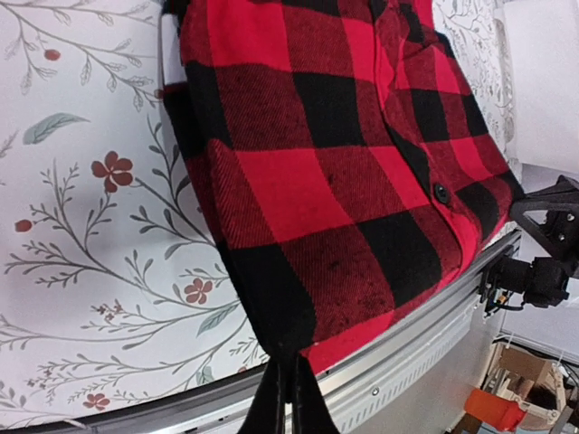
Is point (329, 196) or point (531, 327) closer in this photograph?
point (329, 196)

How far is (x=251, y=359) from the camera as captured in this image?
0.188 m

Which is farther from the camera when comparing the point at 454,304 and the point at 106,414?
the point at 454,304

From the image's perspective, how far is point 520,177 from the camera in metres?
0.549

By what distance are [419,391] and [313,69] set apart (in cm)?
44.6

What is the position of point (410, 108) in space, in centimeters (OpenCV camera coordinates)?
(8.9, -7.5, 20.1)

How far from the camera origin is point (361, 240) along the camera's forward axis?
0.136 meters

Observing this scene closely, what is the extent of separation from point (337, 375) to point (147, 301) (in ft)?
0.604

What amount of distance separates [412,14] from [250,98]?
0.193 m

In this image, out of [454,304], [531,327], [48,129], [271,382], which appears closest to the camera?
[271,382]

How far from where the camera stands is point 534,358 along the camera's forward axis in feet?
2.172

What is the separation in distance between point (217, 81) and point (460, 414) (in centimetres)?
95.7

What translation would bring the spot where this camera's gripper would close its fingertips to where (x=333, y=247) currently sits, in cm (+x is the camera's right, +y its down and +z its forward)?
(1.9, -3.7, 3.5)

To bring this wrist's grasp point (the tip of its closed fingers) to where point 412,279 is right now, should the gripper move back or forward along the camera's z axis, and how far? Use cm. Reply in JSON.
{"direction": "forward", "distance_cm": 4.3}

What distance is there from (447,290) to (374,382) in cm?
15.7

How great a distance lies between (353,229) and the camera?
13.8 cm

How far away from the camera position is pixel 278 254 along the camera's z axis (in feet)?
0.380

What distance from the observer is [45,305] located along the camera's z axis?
0.112 meters

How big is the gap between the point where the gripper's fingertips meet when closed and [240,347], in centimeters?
9.8

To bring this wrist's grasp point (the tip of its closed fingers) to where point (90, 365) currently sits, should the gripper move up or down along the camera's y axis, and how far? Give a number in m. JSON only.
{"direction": "down", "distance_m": 0.029}

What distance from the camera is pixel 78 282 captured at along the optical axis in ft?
0.399

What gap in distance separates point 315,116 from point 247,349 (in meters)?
0.147

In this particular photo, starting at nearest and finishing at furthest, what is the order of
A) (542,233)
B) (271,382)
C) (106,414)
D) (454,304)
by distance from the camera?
1. (271,382)
2. (106,414)
3. (542,233)
4. (454,304)

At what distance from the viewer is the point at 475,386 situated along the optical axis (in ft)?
2.127

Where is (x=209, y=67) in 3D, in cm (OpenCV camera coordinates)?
(-3.4, -6.5, 12.4)

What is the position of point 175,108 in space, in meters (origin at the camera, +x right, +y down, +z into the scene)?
(-0.053, -0.050, 0.135)
